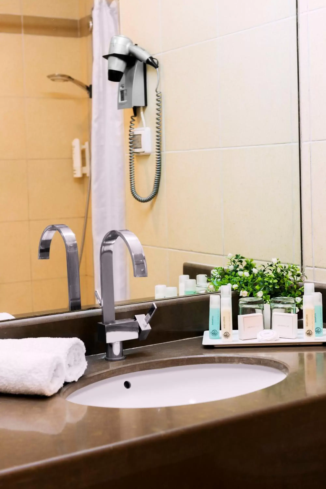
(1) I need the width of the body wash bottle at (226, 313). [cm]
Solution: About 2.3 cm.
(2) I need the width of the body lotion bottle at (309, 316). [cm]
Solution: About 2.3 cm.
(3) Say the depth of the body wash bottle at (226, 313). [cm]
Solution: Roughly 189.9 cm.
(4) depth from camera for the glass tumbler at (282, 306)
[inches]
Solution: It's roughly 76.6 in from the lens.
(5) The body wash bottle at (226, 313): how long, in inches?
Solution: My estimate is 4.7 in.
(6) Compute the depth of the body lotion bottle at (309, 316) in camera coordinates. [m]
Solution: Roughly 1.900 m.
